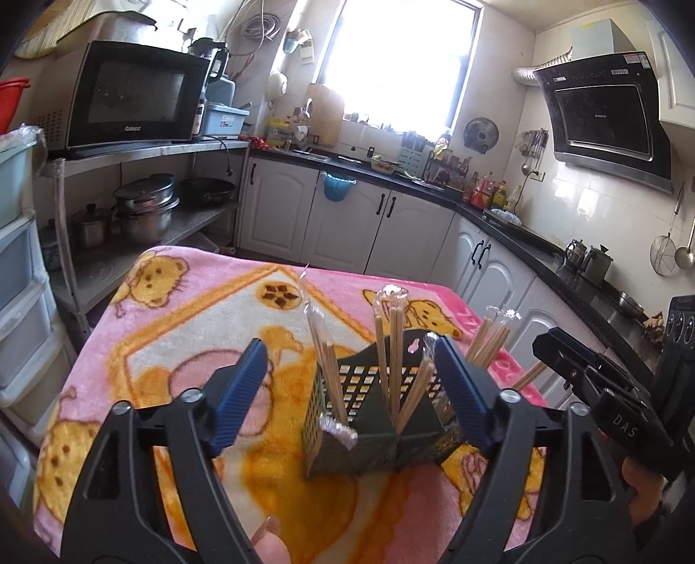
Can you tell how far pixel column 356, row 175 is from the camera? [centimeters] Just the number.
141
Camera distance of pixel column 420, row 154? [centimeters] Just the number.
183
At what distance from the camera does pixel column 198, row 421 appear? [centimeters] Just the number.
6
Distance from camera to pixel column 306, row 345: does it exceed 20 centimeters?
Yes.
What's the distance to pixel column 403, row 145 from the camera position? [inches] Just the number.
71
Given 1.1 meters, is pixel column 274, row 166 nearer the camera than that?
No.
